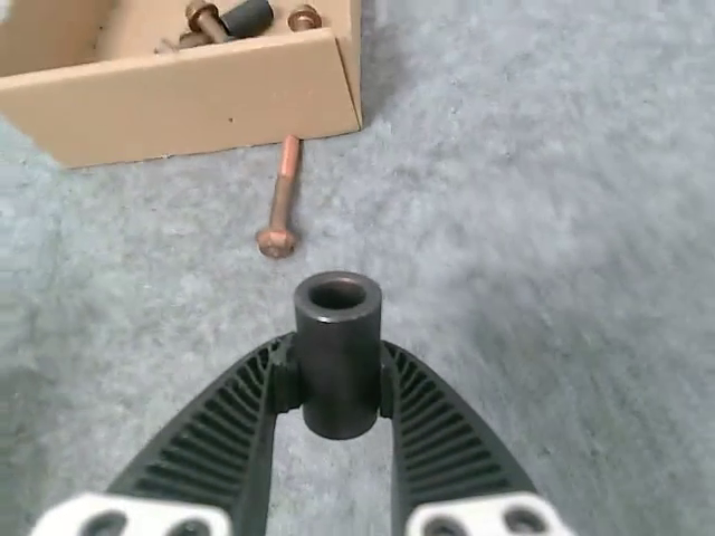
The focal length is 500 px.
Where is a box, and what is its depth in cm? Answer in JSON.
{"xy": [169, 94], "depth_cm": 25.5}
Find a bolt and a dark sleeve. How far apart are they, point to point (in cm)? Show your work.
Bolt: at (277, 201), depth ≈ 26.2 cm
Dark sleeve: at (336, 347), depth ≈ 11.3 cm
Offset in the image plane ≈ 6.6 cm
Depth offset = 26.2 - 11.3 = 14.9 cm
Straight-line distance = √(offset in the image plane² + depth offset²) = √(6.6² + 14.9²) = 16.3 cm
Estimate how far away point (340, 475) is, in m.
0.21
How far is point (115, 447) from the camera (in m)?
0.23
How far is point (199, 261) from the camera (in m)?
0.27
